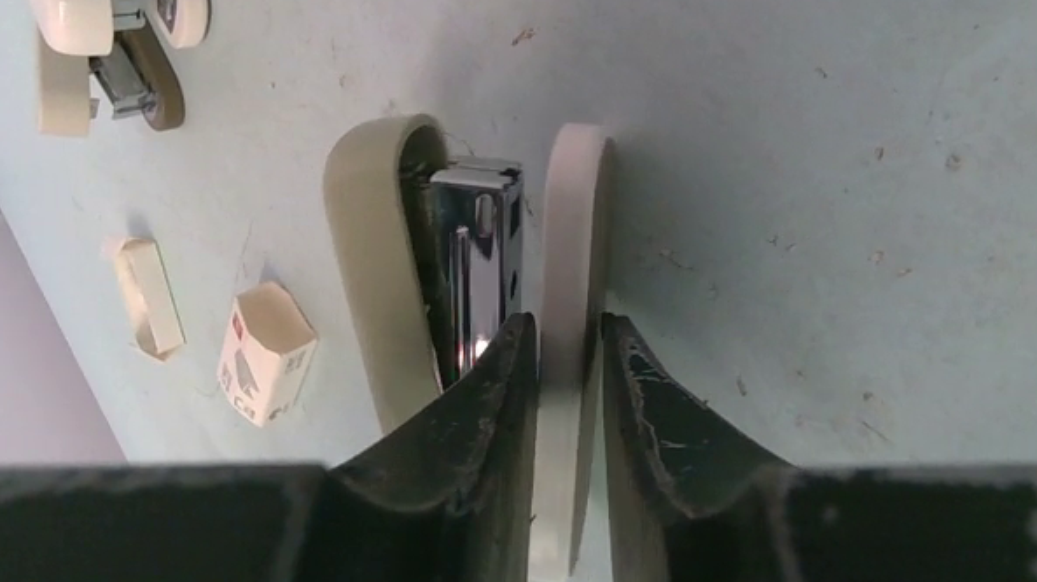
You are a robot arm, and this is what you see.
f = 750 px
Q1. Can the hand, opened 2cm, get around the small white printed cardboard box @ [266, 336]? Answer yes or no.
A1. No.

Q2. What's the z-distance of the small white printed cardboard box @ [266, 336] from the camera?
A2. 26.1cm.

